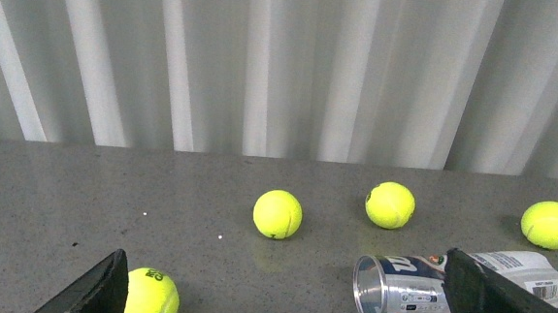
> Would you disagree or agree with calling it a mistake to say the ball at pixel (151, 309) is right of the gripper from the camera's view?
agree
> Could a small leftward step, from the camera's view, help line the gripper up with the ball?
yes
